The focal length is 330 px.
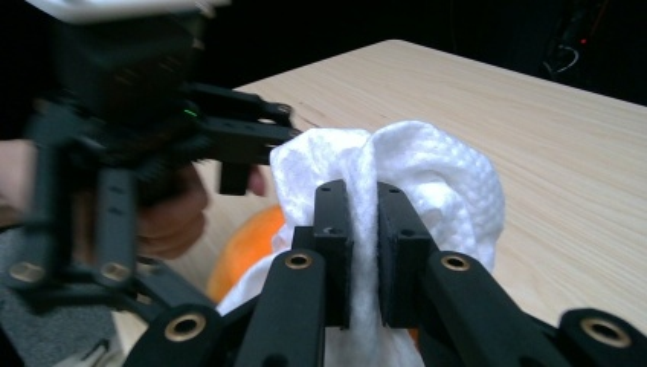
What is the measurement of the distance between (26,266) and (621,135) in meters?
0.511

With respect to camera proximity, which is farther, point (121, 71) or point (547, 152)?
point (547, 152)

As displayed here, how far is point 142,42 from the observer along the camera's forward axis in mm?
133

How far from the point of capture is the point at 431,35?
1.388 m

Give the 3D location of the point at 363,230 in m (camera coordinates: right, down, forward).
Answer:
(0.011, 0.012, 0.086)

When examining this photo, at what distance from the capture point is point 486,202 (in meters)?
0.107

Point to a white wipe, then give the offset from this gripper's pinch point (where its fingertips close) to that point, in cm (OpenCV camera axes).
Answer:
(428, 176), offset (2.4, -0.9, -0.8)

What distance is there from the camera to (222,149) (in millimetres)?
165

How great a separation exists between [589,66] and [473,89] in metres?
1.704

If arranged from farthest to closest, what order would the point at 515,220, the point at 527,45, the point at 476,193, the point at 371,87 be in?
the point at 527,45
the point at 371,87
the point at 515,220
the point at 476,193

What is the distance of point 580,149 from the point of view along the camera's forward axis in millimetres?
353

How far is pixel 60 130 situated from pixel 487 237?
16.5 centimetres

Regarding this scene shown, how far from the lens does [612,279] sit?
0.232 metres

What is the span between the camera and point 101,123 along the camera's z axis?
0.450 ft

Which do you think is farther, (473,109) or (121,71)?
(473,109)

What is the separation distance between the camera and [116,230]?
11.7 centimetres

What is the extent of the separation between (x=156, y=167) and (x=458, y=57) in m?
0.580

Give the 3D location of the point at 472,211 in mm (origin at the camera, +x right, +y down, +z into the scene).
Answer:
(48, 9, 105)
